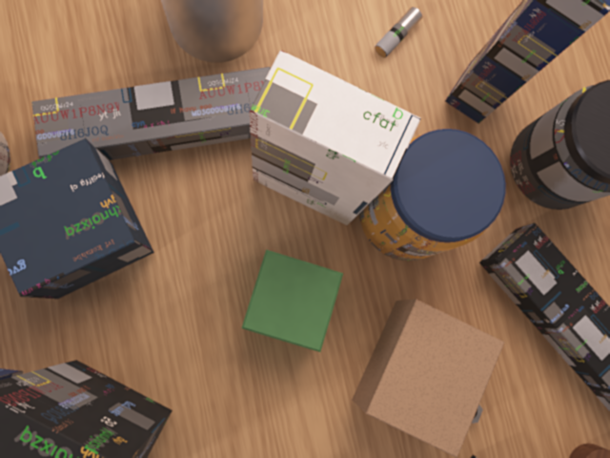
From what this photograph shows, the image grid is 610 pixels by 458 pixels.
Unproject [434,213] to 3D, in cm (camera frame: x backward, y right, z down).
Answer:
(-38.4, 8.4, -1.0)

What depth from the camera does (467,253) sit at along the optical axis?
51.0 centimetres

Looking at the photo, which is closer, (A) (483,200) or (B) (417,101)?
(A) (483,200)

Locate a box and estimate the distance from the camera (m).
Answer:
(152, 115), 0.466 m

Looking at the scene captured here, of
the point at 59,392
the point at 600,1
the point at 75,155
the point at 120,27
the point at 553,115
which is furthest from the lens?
the point at 120,27

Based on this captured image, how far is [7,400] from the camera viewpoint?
1.017 ft

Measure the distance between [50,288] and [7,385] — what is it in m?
0.105

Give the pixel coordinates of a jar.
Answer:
(437, 197)

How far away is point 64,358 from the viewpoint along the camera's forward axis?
0.474 metres

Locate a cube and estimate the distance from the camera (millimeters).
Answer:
(293, 301), 434 millimeters

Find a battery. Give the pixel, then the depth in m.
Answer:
(398,31), 0.518 m

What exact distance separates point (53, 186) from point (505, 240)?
1.178ft

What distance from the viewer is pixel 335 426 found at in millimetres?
482

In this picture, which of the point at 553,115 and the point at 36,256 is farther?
the point at 553,115

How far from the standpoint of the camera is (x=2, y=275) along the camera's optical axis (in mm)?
479

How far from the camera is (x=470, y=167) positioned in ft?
1.281

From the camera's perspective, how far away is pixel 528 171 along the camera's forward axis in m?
0.488

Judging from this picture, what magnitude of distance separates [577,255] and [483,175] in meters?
0.184

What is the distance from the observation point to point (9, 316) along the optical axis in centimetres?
47.5

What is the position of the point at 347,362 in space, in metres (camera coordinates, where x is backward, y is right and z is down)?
(-0.490, 0.035, 0.110)

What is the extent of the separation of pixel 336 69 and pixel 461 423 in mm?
308
